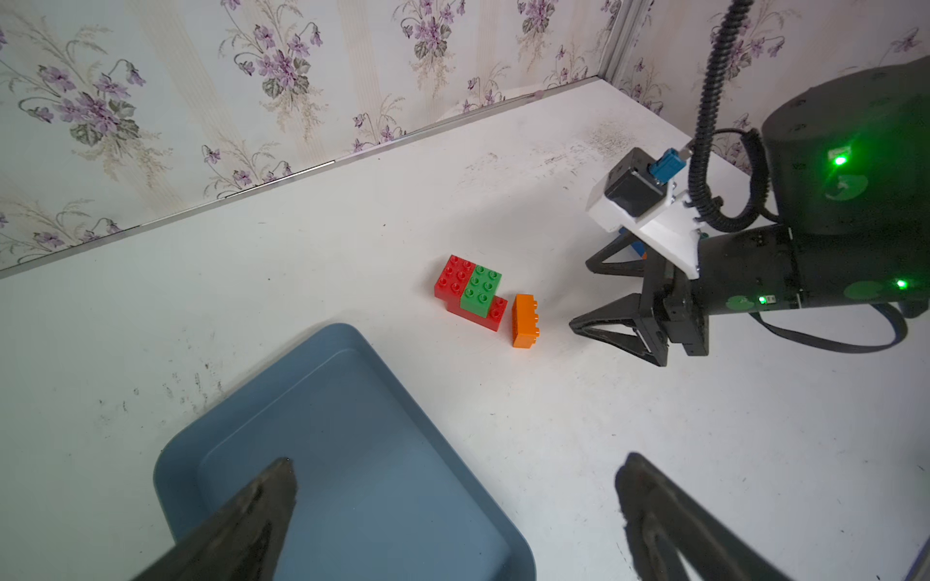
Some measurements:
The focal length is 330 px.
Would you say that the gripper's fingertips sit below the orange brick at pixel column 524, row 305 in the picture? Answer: Yes.
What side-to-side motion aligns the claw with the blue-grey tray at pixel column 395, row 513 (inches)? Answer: 2.2 inches left.
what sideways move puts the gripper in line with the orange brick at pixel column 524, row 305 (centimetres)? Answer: 7.2 centimetres right.
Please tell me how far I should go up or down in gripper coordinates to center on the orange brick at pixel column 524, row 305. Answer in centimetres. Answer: 9.3 centimetres down.
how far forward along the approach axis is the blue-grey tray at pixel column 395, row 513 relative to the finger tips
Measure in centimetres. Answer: 10.6 centimetres.
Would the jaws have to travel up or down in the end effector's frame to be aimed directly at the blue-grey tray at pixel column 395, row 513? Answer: Down.
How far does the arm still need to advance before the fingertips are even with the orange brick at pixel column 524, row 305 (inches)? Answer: 9.8 inches.
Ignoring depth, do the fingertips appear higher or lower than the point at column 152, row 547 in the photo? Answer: Higher.
